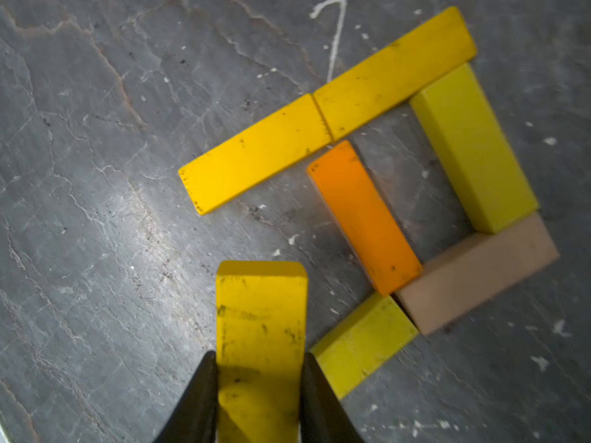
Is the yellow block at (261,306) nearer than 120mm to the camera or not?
yes

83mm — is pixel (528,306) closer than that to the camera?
no

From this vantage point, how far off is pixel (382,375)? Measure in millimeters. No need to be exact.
176mm

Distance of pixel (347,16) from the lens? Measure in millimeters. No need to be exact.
163mm

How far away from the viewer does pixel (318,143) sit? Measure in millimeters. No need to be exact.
150mm

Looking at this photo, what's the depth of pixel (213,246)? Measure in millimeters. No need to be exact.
159mm

